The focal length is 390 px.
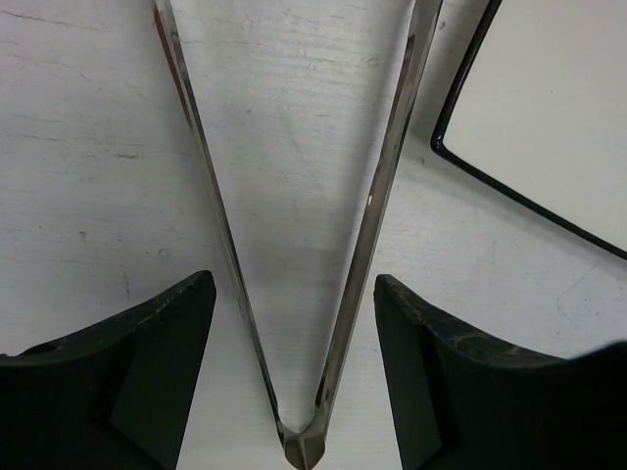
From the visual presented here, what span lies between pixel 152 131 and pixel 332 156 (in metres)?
0.076

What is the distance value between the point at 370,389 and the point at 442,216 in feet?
0.335

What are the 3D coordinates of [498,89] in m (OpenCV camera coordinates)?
(0.075, -0.059, 0.150)

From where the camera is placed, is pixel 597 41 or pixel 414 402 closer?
pixel 414 402

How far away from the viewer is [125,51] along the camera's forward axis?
0.148 m

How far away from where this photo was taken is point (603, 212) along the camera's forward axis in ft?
0.580

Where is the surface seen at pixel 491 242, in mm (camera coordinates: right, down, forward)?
(93, 2, 192)

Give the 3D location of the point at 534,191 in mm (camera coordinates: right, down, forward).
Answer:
(100, -21, 167)

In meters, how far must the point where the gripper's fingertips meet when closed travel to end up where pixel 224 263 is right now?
0.044

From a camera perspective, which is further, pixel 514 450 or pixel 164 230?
pixel 164 230

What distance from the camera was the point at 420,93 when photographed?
0.544ft

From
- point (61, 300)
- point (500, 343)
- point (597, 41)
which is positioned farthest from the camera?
point (61, 300)

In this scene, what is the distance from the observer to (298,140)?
0.545 feet

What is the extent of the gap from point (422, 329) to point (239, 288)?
110 millimetres

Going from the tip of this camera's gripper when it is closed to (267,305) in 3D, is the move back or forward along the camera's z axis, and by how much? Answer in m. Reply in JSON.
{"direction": "forward", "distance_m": 0.039}

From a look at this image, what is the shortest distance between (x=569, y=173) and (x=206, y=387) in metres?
0.201

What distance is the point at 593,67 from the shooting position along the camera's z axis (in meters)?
0.155

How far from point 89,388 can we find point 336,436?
184 millimetres

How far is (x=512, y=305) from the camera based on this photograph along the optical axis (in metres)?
0.206

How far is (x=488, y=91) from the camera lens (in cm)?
14.9

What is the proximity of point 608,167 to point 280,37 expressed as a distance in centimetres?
15.5

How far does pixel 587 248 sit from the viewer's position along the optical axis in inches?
7.89

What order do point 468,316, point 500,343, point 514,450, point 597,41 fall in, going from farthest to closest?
point 468,316
point 597,41
point 500,343
point 514,450

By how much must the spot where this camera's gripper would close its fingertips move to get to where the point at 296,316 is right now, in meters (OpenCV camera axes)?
(0.000, 0.022, 0.043)

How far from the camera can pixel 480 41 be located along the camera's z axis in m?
0.143

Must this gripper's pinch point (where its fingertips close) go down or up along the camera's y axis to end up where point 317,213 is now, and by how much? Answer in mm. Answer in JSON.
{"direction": "up", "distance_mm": 28}

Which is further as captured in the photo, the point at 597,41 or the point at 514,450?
the point at 597,41
